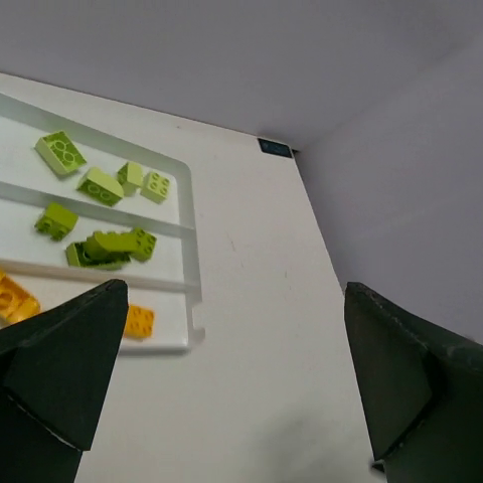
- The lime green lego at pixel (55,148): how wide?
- 2.0 inches
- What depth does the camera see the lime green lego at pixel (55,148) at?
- 17.6 inches
